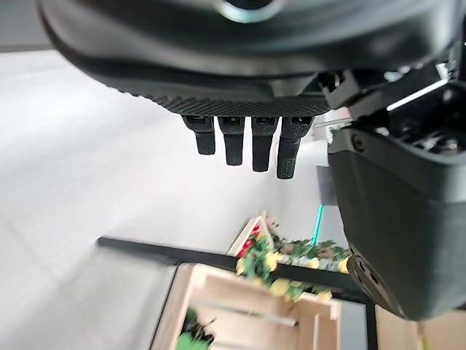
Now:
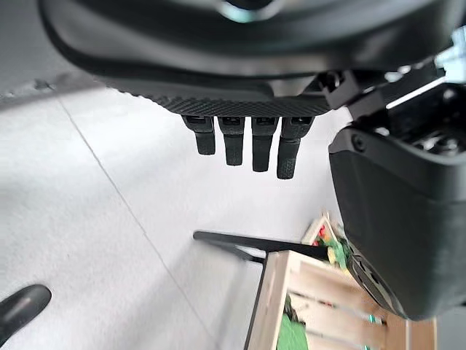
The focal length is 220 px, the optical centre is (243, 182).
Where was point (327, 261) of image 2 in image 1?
[234, 273]
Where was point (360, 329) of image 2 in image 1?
[273, 333]
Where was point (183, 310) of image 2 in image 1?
[80, 330]
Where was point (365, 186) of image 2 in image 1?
on the gripper
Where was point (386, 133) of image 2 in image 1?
on the gripper
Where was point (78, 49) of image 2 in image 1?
on the gripper
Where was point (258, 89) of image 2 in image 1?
on the gripper
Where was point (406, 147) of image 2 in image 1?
on the gripper
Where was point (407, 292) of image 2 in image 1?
on the gripper
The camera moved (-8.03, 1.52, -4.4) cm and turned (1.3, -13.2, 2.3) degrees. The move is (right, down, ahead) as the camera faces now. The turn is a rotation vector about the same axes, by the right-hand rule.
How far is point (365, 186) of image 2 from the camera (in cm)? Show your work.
In image 1: it moves with the camera, so can't triangulate
Estimated depth ≈ 6.9 cm
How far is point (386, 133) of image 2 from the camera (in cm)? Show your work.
In image 1: it moves with the camera, so can't triangulate
Estimated depth ≈ 5.9 cm
